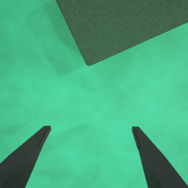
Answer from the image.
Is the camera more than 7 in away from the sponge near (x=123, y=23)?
No

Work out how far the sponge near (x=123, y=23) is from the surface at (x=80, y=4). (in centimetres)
About 3.6 cm

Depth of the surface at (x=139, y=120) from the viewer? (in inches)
About 6.7 in

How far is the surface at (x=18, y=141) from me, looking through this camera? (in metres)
About 0.195 m

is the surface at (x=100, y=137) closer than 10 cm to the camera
No

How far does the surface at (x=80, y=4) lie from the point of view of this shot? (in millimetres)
About 95 mm

